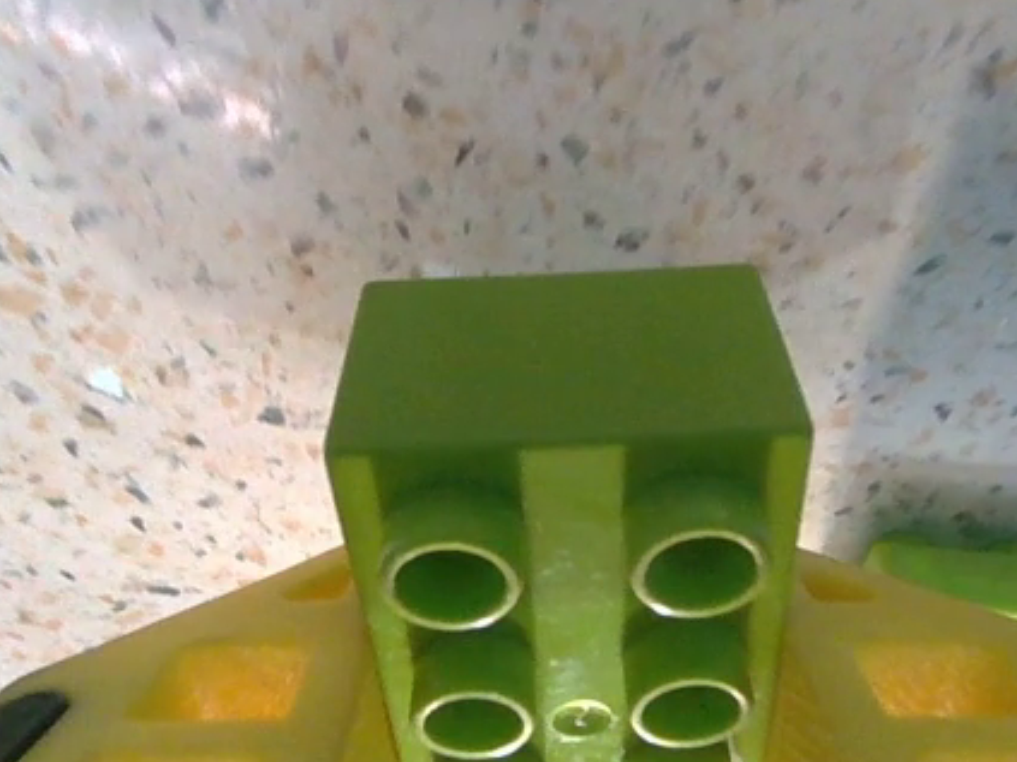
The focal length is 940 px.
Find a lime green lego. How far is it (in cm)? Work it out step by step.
Position in the image: (568, 460)
Edges: (347, 538), (797, 538)
Span in pixels = 797 - 347 = 450 px
Physical span: about 3.2 cm
Distance from the camera = focal length * physical span / span in pixels = 940 * 3.2 / 450 = 6.7 cm
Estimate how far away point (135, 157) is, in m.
0.094
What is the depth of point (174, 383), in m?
0.108
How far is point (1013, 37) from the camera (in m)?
0.092
